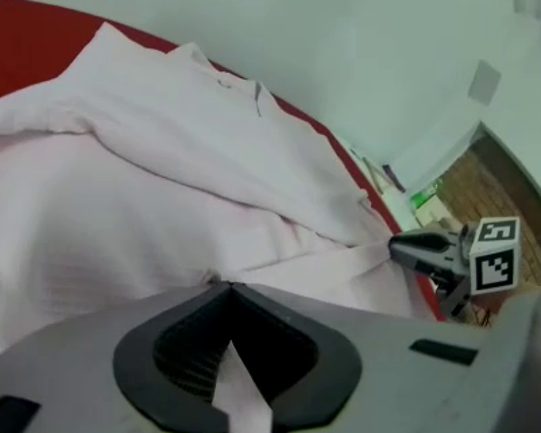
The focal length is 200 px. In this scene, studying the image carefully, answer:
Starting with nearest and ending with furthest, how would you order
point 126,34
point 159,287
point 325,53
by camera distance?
point 159,287
point 126,34
point 325,53

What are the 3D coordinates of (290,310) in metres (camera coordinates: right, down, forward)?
(0.009, 0.040, 0.086)

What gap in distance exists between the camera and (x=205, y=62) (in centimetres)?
30.3

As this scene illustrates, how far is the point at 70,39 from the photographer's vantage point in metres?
0.119

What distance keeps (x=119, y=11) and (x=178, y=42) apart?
0.153 meters

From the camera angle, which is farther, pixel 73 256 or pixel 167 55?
pixel 167 55

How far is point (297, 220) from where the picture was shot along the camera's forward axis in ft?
0.593

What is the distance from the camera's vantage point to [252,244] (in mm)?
135

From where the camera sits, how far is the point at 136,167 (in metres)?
0.105

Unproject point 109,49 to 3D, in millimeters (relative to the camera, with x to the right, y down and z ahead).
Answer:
(-165, -178, 131)

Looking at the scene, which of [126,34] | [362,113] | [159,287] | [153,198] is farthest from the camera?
[362,113]

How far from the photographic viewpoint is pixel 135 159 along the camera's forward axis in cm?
10.4

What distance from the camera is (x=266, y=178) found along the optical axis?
180 mm

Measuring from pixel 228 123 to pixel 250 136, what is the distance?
1.14 inches

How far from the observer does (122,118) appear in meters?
0.100

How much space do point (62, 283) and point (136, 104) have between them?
13.1 centimetres

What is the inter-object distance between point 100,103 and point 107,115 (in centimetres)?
1.3

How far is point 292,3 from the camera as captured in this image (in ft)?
1.130

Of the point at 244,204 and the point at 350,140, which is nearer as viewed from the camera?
the point at 244,204

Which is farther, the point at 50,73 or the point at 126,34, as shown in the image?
the point at 126,34

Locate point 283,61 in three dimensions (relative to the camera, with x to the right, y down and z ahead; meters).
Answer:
(0.055, -0.418, 0.472)

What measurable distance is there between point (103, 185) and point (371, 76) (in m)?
0.842

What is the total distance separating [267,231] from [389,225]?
0.404 m
